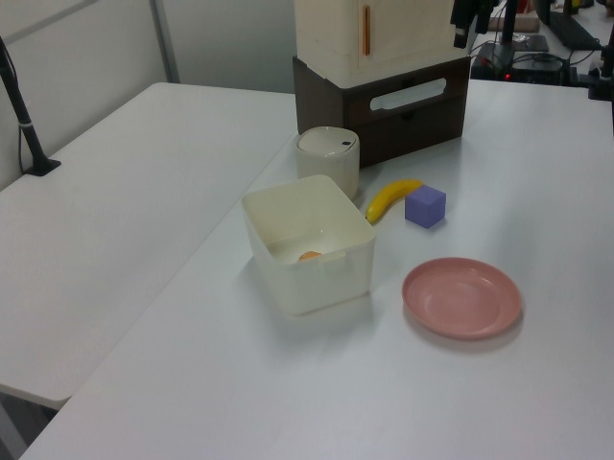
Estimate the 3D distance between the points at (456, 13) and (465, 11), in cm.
2.1
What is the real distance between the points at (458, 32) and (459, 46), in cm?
2.5
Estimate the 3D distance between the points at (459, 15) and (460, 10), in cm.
3.1
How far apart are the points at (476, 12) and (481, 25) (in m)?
0.10
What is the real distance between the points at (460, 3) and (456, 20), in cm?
2.8
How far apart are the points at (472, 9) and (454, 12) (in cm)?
5.1
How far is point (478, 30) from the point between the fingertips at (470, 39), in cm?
4.3
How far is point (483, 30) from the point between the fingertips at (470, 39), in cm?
4.3
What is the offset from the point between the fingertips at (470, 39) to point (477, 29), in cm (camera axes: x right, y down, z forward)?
2.0, -2.8, 2.6
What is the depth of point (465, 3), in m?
0.97
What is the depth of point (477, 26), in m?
1.10
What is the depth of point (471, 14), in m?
1.00
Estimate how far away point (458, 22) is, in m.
0.99
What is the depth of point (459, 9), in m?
0.98
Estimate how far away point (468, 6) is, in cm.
97.7
